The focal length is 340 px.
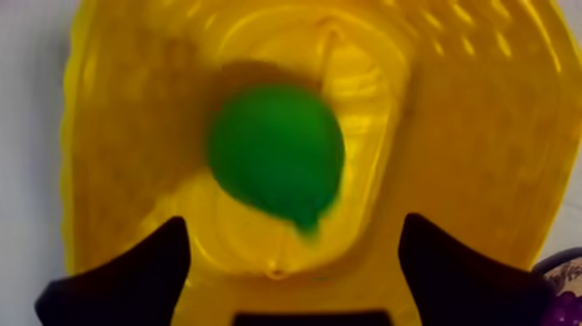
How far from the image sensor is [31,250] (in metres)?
0.20

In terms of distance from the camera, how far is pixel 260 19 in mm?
167

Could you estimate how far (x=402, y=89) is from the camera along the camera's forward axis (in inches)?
7.66

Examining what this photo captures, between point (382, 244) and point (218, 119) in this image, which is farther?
point (382, 244)

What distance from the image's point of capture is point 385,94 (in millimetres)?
196

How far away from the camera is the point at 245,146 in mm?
167

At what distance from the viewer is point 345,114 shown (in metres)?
0.20

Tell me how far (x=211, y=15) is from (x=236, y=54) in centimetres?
2.7

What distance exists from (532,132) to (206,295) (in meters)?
0.22

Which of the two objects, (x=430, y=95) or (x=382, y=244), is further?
(x=382, y=244)

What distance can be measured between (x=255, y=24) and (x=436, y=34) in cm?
10.1

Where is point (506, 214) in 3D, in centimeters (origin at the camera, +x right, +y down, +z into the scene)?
(10.7, 2.4, 13.9)

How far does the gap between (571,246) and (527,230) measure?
0.783 feet

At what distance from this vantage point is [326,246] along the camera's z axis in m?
0.23

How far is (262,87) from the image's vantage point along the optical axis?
0.18 meters

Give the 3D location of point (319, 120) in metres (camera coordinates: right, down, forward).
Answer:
(0.015, -0.023, 0.175)

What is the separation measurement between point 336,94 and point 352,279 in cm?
13.0

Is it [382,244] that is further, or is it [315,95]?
[382,244]

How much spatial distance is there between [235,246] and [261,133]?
9.0 centimetres

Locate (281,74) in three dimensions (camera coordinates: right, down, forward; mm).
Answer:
(-5, -52, 187)

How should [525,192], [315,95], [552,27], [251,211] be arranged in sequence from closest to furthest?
[552,27]
[525,192]
[315,95]
[251,211]

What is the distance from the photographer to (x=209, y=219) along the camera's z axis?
206 mm

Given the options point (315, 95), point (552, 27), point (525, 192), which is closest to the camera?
point (552, 27)
